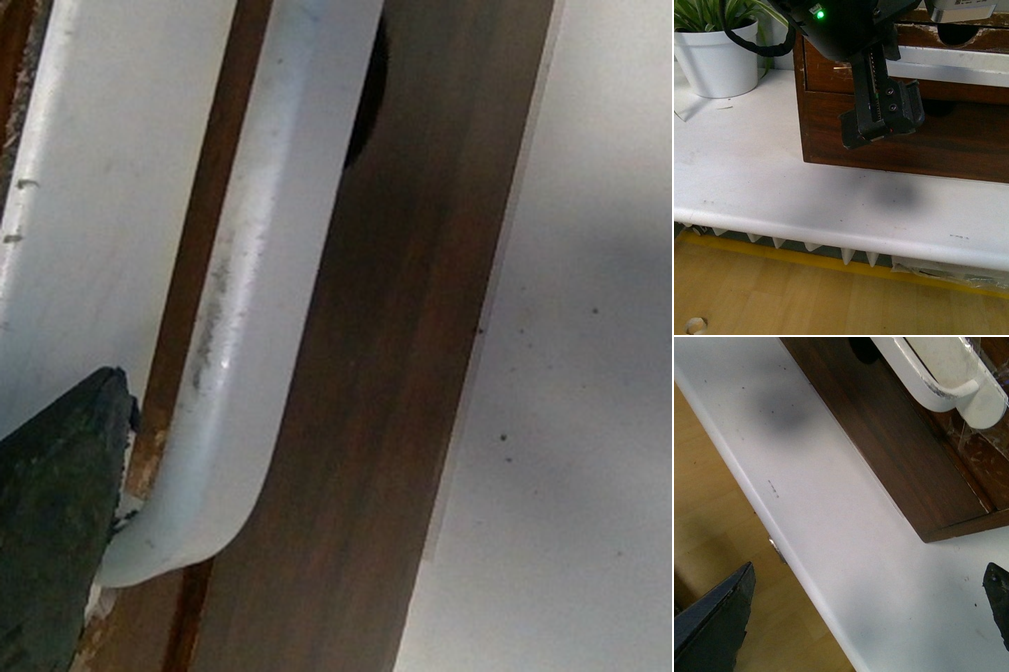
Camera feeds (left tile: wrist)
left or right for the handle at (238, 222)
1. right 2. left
2.
